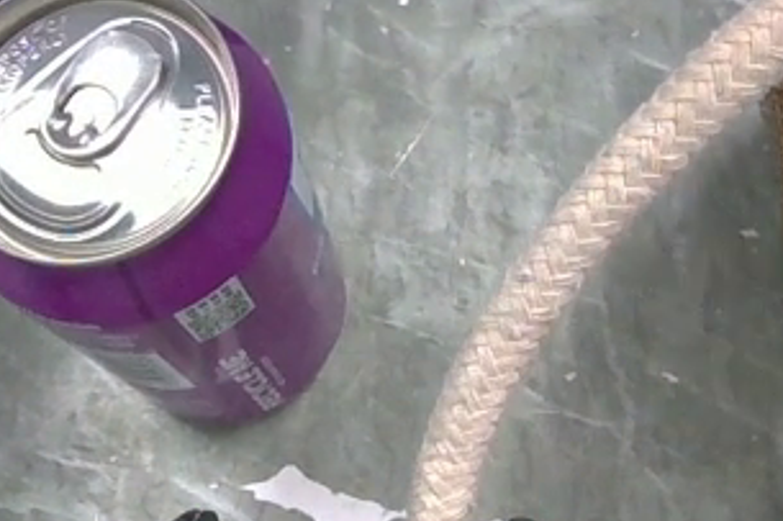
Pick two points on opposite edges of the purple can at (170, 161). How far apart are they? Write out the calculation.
Actual span ~ 6.0 cm
Edge pixels: (54, 326), (250, 50)
Apparent span = sqrt((250 - 54)**2 + (326 - 50)**2) = 339 px
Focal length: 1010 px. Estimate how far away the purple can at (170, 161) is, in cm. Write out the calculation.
Distance from the camera = focal length * actual span / apparent span = 1010 * 6.0 / 339 = 17.9 cm
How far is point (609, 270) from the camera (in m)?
0.28
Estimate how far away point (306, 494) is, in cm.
27.0
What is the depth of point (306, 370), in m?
0.26
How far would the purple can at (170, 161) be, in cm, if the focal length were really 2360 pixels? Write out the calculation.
Distance from the camera = focal length * actual span / apparent span = 2360 * 6.0 / 339 = 41.8 cm
